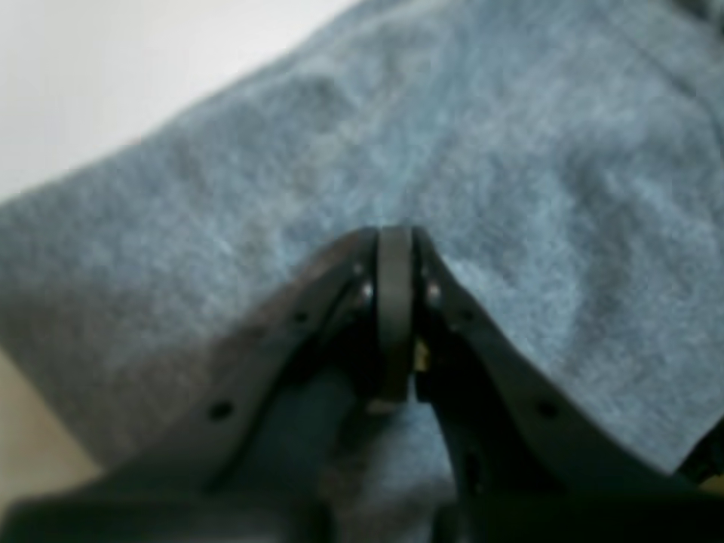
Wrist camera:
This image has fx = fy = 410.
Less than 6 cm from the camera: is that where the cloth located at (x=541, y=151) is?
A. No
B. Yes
A
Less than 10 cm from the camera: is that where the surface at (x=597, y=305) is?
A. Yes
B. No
B
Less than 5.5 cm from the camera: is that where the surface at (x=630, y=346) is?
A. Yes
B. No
B
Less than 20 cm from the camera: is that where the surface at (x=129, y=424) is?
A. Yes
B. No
A
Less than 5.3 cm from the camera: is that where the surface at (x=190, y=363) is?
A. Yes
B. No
B
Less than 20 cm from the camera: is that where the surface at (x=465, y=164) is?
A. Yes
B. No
A
